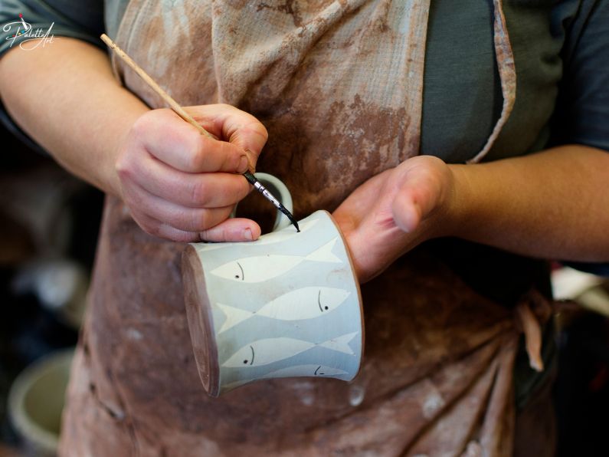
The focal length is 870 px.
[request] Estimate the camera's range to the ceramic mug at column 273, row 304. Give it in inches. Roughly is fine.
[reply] 19 inches
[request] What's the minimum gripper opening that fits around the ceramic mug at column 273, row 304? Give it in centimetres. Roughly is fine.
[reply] 10 centimetres
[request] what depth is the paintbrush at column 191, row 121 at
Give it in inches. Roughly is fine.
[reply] 19 inches
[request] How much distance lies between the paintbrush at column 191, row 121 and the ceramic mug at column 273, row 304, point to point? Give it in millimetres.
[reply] 111 millimetres
